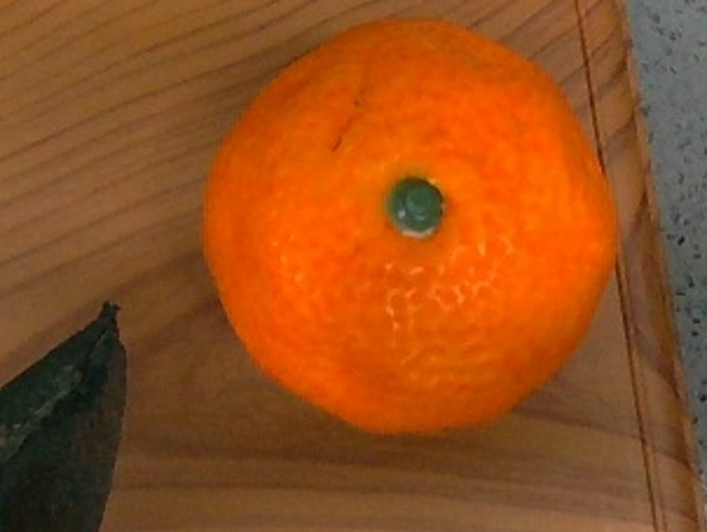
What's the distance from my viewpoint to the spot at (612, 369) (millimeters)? 209 mm
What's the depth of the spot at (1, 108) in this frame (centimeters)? 21.4 cm
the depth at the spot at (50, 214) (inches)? 8.3 in
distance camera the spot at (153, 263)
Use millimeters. 211 mm
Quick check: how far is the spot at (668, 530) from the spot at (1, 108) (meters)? 0.176 m
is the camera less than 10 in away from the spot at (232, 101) Yes
